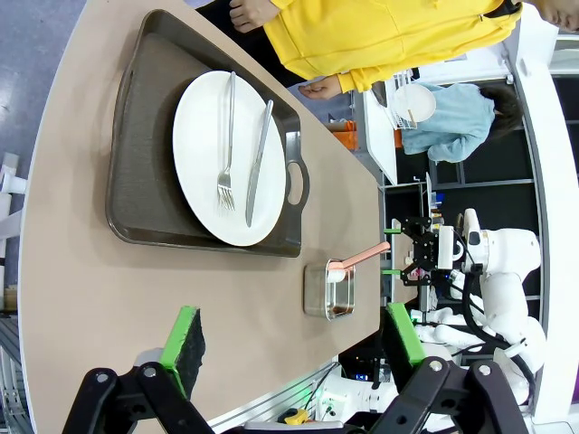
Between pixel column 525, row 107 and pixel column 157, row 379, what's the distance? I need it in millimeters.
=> 4869 millimeters.
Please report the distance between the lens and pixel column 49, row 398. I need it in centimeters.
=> 21.2 centimeters.
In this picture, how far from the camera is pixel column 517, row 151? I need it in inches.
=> 149.3 inches.
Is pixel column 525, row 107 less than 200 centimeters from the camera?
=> No.
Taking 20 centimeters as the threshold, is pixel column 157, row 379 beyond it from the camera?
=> No.
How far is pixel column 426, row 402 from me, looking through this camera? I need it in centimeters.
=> 8.0 centimeters.
